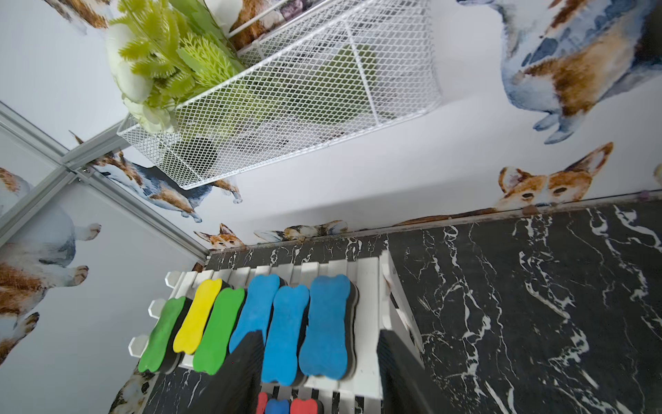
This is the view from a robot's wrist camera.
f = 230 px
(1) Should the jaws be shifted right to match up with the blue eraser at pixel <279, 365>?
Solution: No.
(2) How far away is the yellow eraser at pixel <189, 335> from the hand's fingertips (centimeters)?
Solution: Around 20.6 cm to the yellow eraser at pixel <189, 335>.
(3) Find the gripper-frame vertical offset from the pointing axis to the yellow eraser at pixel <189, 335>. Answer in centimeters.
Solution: The TCP, moving up or down in the gripper frame to center on the yellow eraser at pixel <189, 335>, needs to go 12.2 cm down.
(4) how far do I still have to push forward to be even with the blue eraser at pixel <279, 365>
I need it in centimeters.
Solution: The blue eraser at pixel <279, 365> is 4.8 cm ahead.
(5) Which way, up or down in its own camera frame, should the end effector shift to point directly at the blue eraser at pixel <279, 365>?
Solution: Down.
